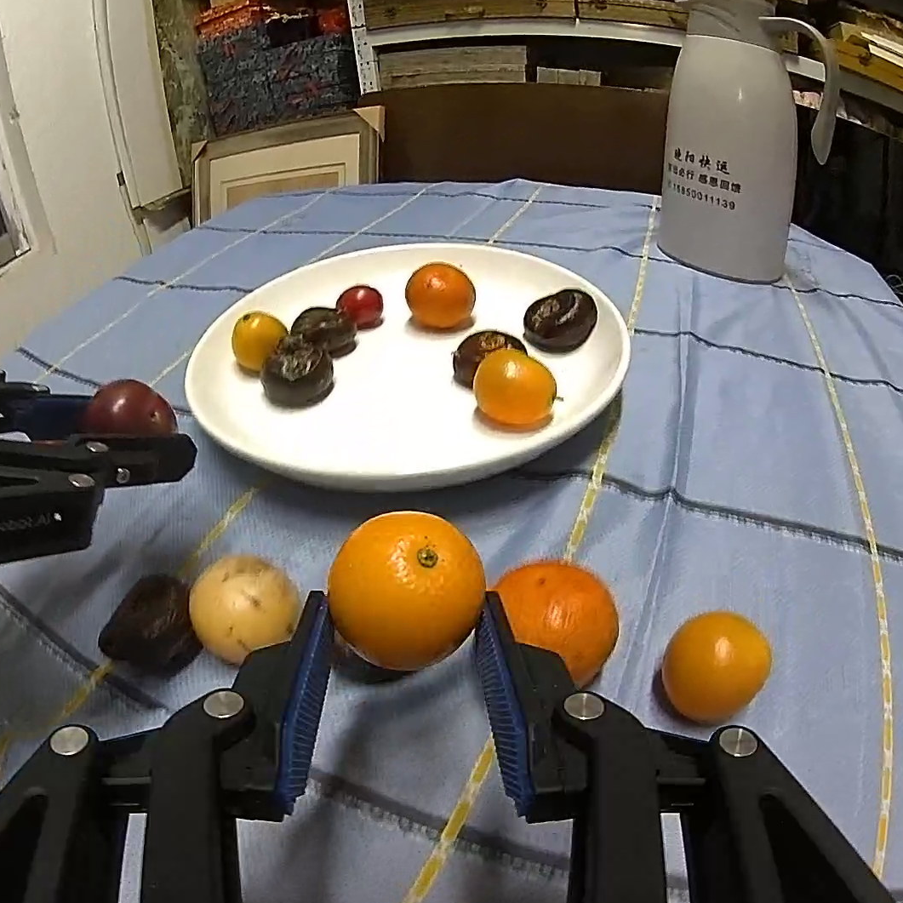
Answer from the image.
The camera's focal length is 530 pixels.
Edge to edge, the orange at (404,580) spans 3 centimeters.
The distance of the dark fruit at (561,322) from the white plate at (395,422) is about 12 centimeters.
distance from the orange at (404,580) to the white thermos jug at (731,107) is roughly 48 centimeters
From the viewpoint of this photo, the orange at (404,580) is 10 centimeters away.
